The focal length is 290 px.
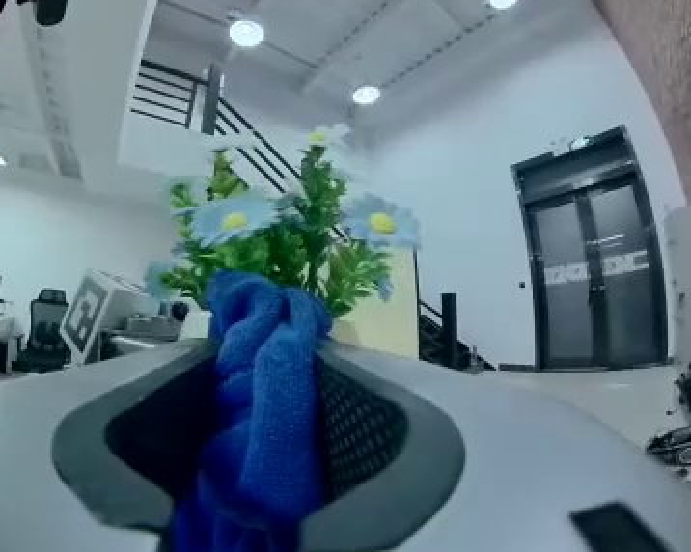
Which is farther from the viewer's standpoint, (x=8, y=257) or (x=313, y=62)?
(x=313, y=62)

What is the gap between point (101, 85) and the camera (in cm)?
108.6

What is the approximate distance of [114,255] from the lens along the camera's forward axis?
3.143 metres

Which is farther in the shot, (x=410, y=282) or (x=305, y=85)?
(x=305, y=85)

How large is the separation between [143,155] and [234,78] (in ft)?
10.617

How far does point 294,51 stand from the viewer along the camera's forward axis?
455.9 centimetres

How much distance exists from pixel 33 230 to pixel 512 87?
25.210 feet

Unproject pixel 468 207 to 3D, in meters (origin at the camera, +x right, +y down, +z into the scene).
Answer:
(2.163, -1.097, 5.046)

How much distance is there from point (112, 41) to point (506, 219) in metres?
5.373

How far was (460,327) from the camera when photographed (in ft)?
17.017

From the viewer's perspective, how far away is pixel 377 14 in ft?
12.665

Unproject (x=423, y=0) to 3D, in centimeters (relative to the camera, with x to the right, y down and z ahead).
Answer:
(167.5, -443.0, 366.5)

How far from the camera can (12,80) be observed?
97.1cm

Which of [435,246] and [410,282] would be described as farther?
[435,246]

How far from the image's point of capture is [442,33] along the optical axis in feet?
14.551

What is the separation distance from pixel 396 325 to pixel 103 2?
108.90 inches

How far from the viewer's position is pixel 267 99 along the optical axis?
480.7cm

